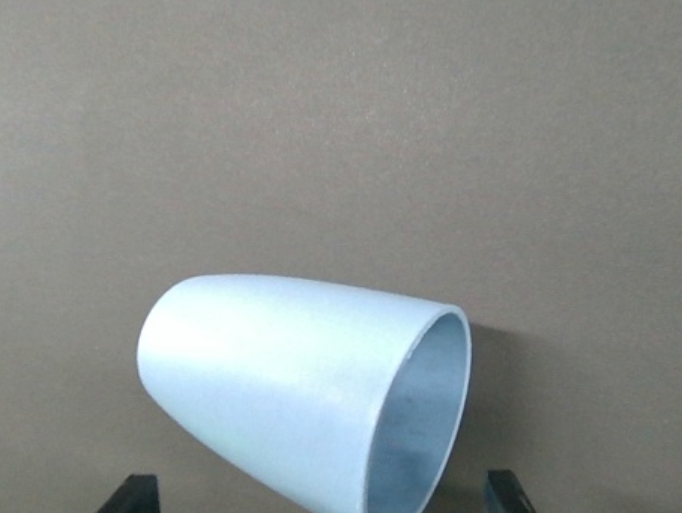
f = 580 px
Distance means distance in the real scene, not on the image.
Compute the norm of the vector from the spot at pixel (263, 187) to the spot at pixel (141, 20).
4.3 inches.

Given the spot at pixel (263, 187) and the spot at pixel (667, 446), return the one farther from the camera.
The spot at pixel (263, 187).

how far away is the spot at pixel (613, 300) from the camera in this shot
7.6 inches.

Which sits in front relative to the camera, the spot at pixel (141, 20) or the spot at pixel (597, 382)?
The spot at pixel (597, 382).

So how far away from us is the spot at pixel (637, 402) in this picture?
7.5 inches.

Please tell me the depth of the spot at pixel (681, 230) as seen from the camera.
7.3 inches.

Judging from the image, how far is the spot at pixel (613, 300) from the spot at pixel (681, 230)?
1.2 inches.

